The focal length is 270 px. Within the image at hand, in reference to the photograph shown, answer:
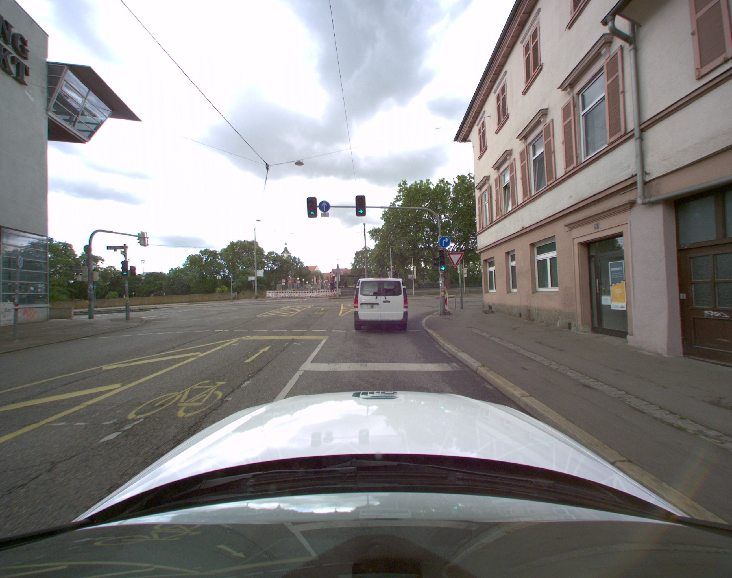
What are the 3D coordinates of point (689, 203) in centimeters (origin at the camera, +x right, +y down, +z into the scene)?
(605, -157, 521)

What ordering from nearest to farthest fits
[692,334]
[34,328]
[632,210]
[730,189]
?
[730,189]
[692,334]
[632,210]
[34,328]

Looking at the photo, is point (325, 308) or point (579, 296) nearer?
point (579, 296)

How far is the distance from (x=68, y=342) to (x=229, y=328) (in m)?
4.94

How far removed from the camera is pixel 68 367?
546 cm

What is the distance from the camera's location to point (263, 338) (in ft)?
26.6

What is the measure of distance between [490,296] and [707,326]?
31.7 feet

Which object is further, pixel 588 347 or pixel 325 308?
pixel 325 308

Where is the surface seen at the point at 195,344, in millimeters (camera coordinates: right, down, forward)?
(-4824, 1545, 7534)

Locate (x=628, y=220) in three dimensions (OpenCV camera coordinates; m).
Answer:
(5.78, -1.48, 6.15)

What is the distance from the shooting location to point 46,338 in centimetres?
990

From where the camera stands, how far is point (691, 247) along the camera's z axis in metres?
5.16

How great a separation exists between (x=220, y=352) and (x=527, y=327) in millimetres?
9028

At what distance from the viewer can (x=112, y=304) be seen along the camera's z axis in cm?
3904

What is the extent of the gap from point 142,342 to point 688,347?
13.1 meters

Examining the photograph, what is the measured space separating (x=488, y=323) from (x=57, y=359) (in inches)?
487

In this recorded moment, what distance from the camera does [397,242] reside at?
39.2m

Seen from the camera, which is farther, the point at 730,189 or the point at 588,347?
the point at 588,347

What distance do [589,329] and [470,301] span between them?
15255 mm

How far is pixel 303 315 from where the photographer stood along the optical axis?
582 inches

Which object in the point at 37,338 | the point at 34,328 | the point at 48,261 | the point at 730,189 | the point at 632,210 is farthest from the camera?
the point at 48,261

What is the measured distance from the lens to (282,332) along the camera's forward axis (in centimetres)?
910

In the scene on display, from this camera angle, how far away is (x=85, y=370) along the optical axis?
5182 millimetres
